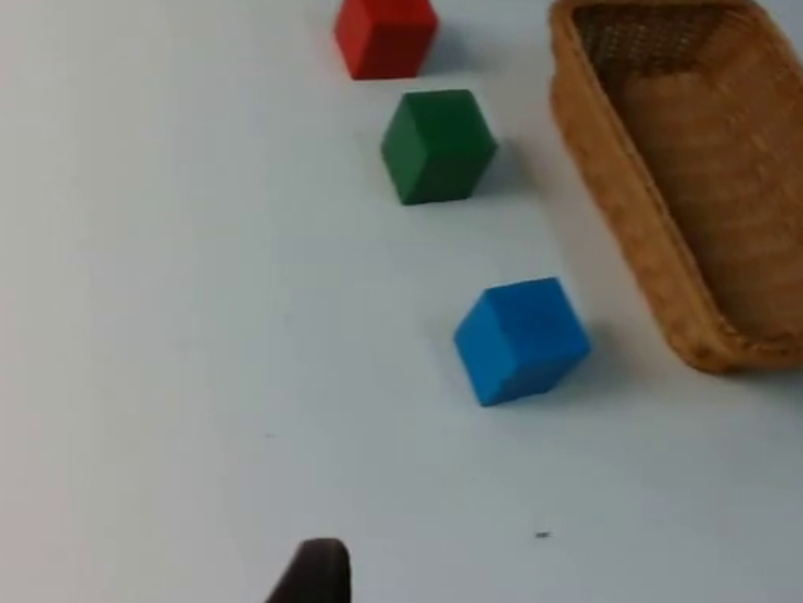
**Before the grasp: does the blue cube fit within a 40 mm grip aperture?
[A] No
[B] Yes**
A

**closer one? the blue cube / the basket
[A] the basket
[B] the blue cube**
B

